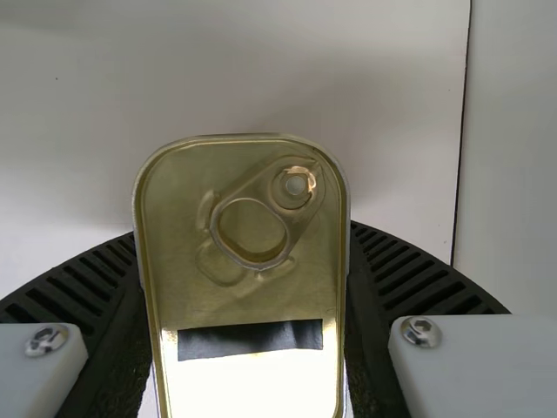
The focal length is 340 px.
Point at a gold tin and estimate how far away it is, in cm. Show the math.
Location: (240, 215)
Edges: (141, 275), (345, 275)
Size in the image = 345 - 141 = 204 px
Actual size: about 5.2 cm
Depth = focal length * actual size / size in the image = 340 * 5.2 / 204 = 8.7 cm
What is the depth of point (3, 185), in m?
0.14
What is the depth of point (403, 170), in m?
0.16
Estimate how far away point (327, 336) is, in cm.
9.1
